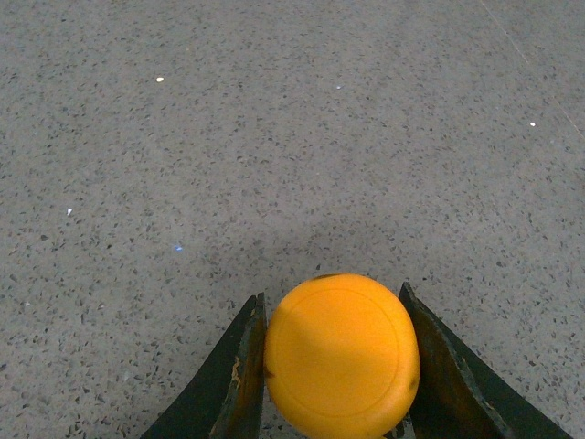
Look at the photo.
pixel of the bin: No bin visible
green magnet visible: N
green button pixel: Not in the image
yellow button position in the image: (340, 355)
